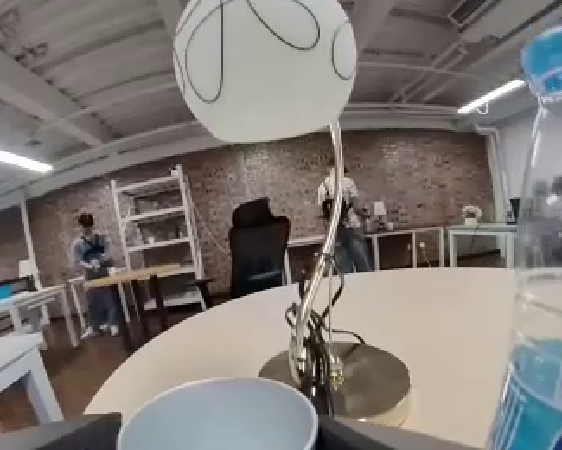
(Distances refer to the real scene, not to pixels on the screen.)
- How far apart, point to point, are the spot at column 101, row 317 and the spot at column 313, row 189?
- 377.8 centimeters
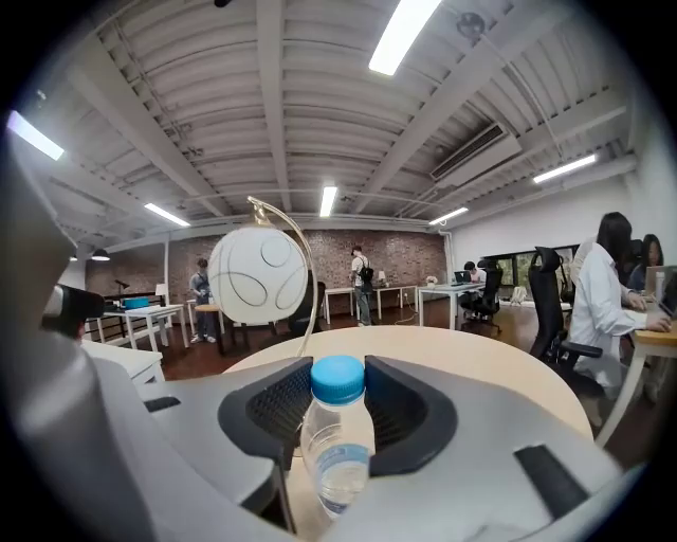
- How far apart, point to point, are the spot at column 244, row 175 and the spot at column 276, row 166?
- 94.9 centimeters
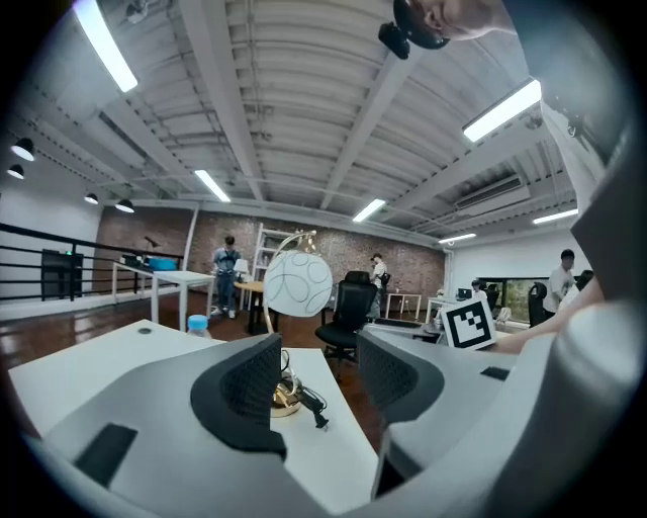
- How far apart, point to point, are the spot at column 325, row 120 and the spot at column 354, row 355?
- 319.4 centimeters
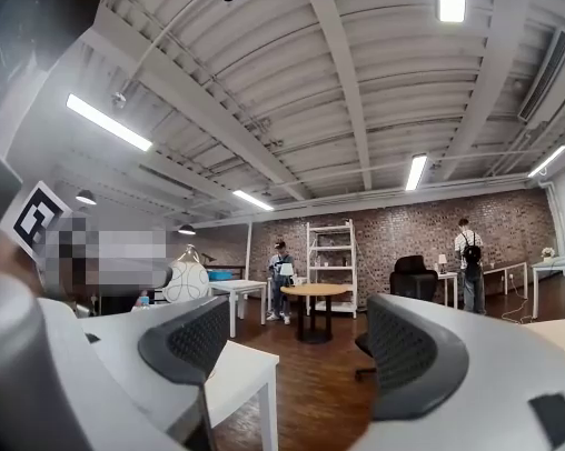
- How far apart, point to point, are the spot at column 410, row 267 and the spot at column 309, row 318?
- 246.0 centimeters
